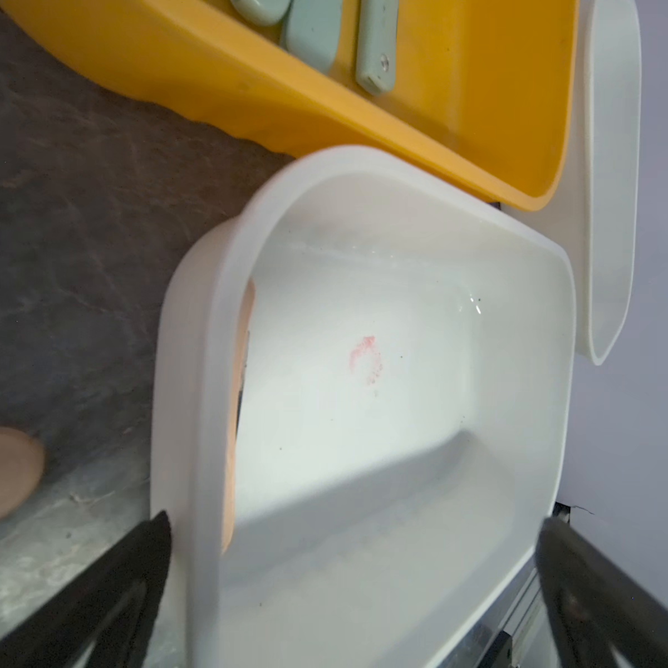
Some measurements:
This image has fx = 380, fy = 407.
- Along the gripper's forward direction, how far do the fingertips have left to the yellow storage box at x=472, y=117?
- 7.3in
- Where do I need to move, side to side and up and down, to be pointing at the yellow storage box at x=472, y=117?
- Right 3.0in, then up 3.6in
